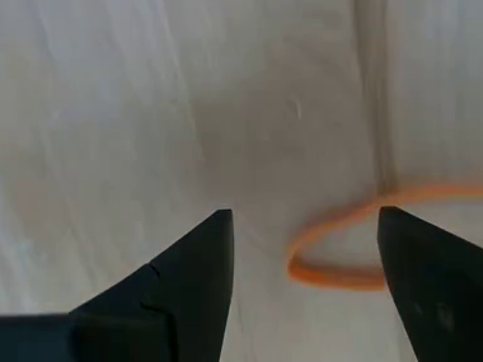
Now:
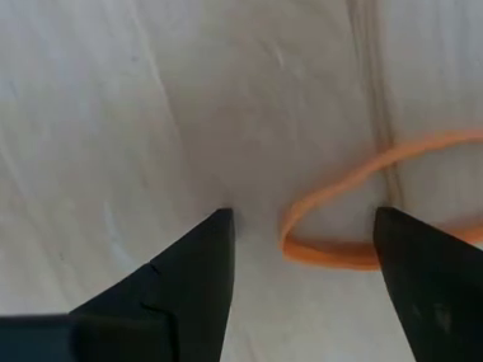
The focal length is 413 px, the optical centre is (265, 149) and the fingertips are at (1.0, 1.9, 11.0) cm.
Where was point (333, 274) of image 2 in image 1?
[333, 296]
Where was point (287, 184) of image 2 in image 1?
[297, 215]
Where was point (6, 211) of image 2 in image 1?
[53, 223]
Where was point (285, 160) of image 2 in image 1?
[297, 195]
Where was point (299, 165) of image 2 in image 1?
[309, 201]
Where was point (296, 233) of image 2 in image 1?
[303, 257]
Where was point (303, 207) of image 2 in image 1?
[310, 235]
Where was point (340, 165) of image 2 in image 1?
[345, 204]
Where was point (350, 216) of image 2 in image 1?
[351, 248]
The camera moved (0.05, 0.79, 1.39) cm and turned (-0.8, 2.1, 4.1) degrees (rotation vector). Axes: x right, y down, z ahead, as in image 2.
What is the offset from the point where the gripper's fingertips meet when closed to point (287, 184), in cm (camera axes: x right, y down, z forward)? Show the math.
In image 1: (297, 215)
Lens distortion: small
With the camera's turn undone = (297, 215) rotated by (0.8, -2.1, -4.1) degrees = (286, 207)
Disparity in y = 207 - 184 = 23 px
Pixels from centre = 207 - 149 = 58 px
Depth = (focal length · move down - pixels from centre · move ahead) / disparity = (413 · 0.79 - 58 · 1.39) / 23 = (326.27 - 80.62) / 23 = 245.65 / 23 = 10.7 cm
Right of the camera = (x - centre x) · depth / focal length = (287 - 265) · 10.7 / 413 = 0.6 cm
Down from the camera = (y - centre y) · depth / focal length = (184 - 149) · 10.7 / 413 = 0.9 cm
Offset = (right, down, depth) - fingertips = (0.6, 0.9, 10.7) - (1.0, 1.9, 11.0) = (-0.4, -1.0, -0.3) cm
Between the fingers? maybe
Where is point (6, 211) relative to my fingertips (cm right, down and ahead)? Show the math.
In image 1: (53, 223)
Lens distortion: small
With the camera's turn undone = (53, 223) rotated by (0.8, -2.1, -4.1) degrees = (40, 234)
Disparity in x = 40 - 6 = 34 px
Pixels from centre = 40 - 265 = -225 px
Depth = (focal length · move right - pixels from centre · move ahead) / disparity = (413 · 0.05 - (-225) · 1.39) / 34 = (20.65 - (-312.75)) / 34 = 333.4 / 34 = 9.8 cm
Right of the camera = (x - centre x) · depth / focal length = (6 - 265) · 9.8 / 413 = -6.1 cm
Down from the camera = (y - centre y) · depth / focal length = (211 - 149) · 9.8 / 413 = 1.5 cm
Offset = (right, down, depth) - fingertips = (-6.1, 1.5, 9.8) - (1.0, 1.9, 11.0) = (-7.1, -0.4, -1.2) cm
Between the fingers? no
